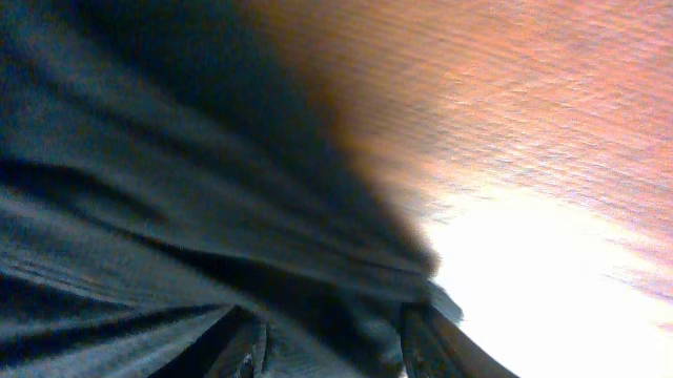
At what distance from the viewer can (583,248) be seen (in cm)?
10.1

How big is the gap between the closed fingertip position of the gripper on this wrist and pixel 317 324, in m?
0.02

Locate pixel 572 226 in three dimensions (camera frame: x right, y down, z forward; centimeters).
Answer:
(7.0, 1.1, 10.0)

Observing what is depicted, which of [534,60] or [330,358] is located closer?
[534,60]

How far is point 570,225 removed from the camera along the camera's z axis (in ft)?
0.33

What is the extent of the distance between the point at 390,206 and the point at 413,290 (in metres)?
0.03

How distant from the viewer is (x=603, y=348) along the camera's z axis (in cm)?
11.0

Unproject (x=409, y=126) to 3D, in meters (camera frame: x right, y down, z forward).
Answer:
(0.021, -0.017, 0.095)

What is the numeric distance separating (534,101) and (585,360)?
0.09 m

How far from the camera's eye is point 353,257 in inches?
4.14

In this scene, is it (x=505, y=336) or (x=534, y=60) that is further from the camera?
(x=505, y=336)

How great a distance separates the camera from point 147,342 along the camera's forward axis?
0.12 meters

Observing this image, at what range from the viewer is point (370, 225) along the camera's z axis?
10.3 cm

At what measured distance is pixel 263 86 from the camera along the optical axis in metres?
0.09

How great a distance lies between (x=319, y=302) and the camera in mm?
108

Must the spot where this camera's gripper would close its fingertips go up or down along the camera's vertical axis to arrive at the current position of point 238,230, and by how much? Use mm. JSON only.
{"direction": "up", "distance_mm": 22}

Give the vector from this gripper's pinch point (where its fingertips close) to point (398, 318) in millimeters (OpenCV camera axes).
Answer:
(21, 7, 13)

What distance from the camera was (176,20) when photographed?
0.298 feet

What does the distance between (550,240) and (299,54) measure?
0.09 m

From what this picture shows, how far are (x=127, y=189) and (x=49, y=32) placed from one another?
4.7cm

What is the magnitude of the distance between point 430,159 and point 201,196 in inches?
2.70

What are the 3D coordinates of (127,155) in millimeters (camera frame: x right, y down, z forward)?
(-61, -10, 101)

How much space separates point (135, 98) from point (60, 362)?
98mm

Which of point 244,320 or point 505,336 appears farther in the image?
point 505,336

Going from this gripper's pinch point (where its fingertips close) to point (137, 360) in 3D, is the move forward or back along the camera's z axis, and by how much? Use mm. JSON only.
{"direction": "forward", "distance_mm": 24}
